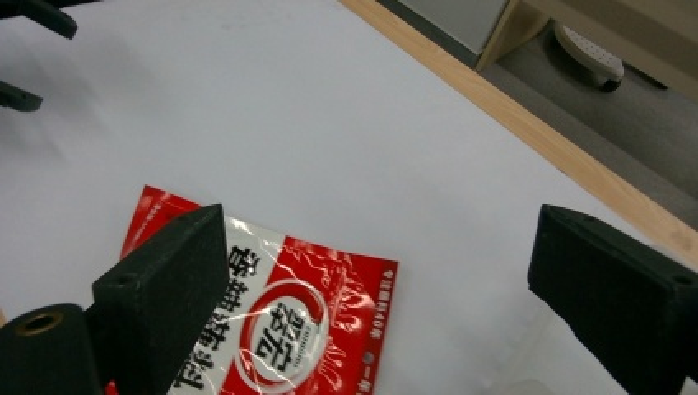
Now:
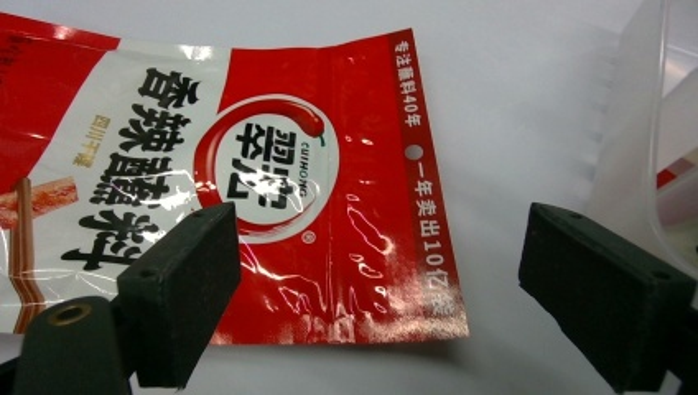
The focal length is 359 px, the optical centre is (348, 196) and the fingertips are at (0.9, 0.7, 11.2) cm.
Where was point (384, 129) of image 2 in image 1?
[356, 334]
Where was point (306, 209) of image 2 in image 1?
[295, 377]
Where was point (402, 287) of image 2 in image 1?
out of view
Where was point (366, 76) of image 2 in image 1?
[360, 287]
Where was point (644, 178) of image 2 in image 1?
out of view
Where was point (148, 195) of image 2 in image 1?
[213, 340]
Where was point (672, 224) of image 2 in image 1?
out of view
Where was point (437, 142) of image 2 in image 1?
[384, 353]
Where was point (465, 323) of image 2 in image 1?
out of view
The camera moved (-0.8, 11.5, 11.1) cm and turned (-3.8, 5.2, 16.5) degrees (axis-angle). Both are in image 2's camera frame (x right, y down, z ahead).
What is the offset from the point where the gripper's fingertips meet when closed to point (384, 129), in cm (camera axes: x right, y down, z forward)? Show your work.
In image 1: (356, 334)
Lens distortion: small
With the camera's turn undone = (356, 334) rotated by (3.8, -5.2, -16.5) degrees = (359, 304)
Disparity in y = 304 − 129 = 175 px
Pixels from centre = 304 − 196 = 108 px
Depth = (focal length × move down − pixels from centre × move ahead) ÷ disparity = (359 × 11.5 − 108 × 11.1) ÷ 175 = (4128.5 − 1198.8) ÷ 175 = 2929.7 ÷ 175 = 16.7 cm
Right of the camera = (x − centre x) × depth ÷ focal length = (384 − 348) × 16.7 ÷ 359 = 1.7 cm
Down from the camera = (y − centre y) × depth ÷ focal length = (129 − 196) × 16.7 ÷ 359 = -3.1 cm
Offset = (right, down, depth) − fingertips = (1.7, -3.1, 16.7) − (0.9, 0.7, 11.2) = (0.8, -3.8, 5.5) cm
Between the fingers? no
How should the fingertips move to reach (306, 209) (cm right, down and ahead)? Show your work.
In image 1: (295, 377)
Lens distortion: small
With the camera's turn undone = (295, 377) rotated by (3.8, -5.2, -16.5) degrees = (313, 362)
Disparity in y = 362 − 209 = 153 px
Pixels from centre = 362 − 196 = 166 px
Depth = (focal length × move down − pixels from centre × move ahead) ÷ disparity = (359 × 11.5 − 166 × 11.1) ÷ 153 = (4128.5 − 1842.6) ÷ 153 = 2285.9 ÷ 153 = 14.9 cm
Right of the camera = (x − centre x) × depth ÷ focal length = (306 − 348) × 14.9 ÷ 359 = -1.7 cm
Down from the camera = (y − centre y) × depth ÷ focal length = (209 − 196) × 14.9 ÷ 359 = 0.5 cm
Offset = (right, down, depth) − fingertips = (-1.7, 0.5, 14.9) − (0.9, 0.7, 11.2) = (-2.6, -0.2, 3.7) cm
Between the fingers? no
